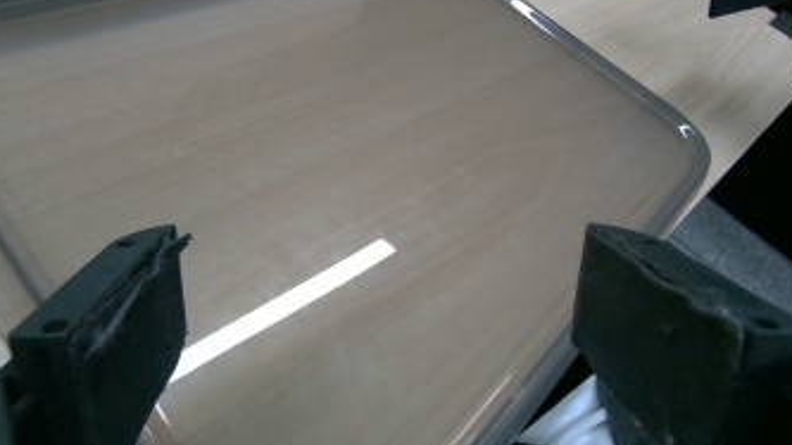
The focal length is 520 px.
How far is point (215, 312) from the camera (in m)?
0.155
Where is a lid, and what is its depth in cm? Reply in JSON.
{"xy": [300, 203], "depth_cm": 19.0}
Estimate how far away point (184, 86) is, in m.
0.209
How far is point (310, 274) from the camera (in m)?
0.172
